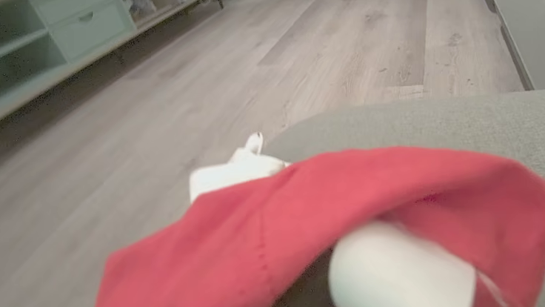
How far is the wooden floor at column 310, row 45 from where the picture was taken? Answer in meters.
1.70
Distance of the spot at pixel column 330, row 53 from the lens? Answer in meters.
1.56
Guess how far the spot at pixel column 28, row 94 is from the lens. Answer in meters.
1.60
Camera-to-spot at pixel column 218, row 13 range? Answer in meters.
2.75
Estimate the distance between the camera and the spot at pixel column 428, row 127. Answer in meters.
0.30
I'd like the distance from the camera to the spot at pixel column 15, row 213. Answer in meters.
1.18
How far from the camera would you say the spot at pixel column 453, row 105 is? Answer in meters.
0.32
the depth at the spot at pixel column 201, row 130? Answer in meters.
1.29
